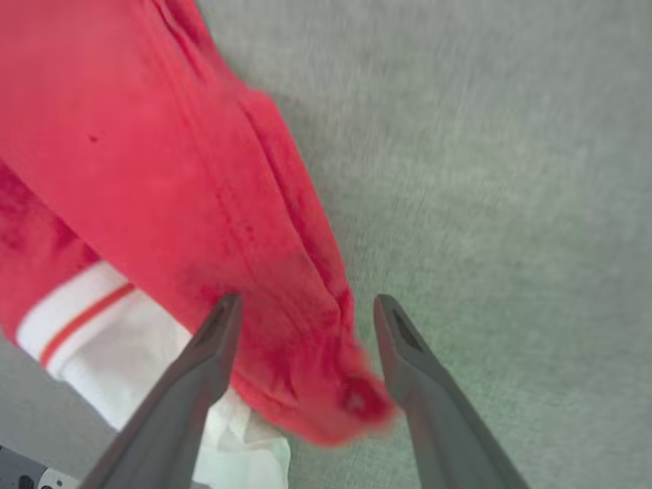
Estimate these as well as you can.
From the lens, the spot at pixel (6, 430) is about 15.0 centimeters away.
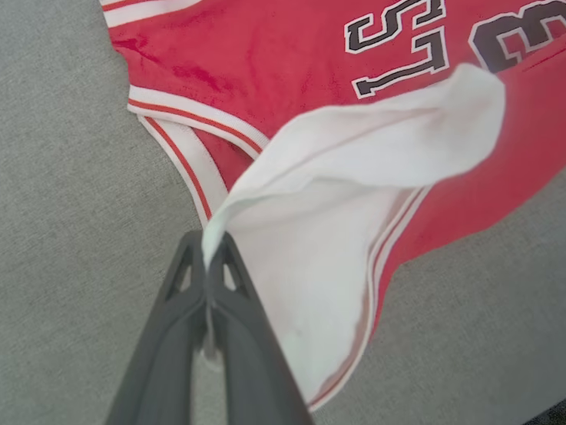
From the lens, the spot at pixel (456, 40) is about 24.8 centimeters away.
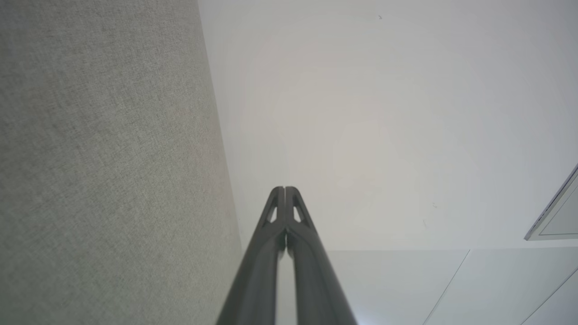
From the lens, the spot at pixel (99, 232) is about 15.1 centimeters away.
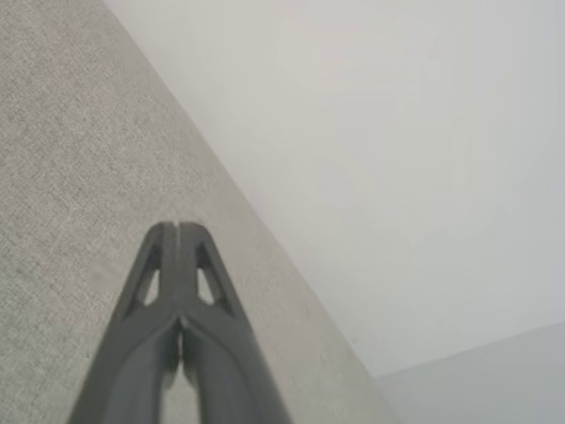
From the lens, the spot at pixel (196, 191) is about 37.1 centimeters away.
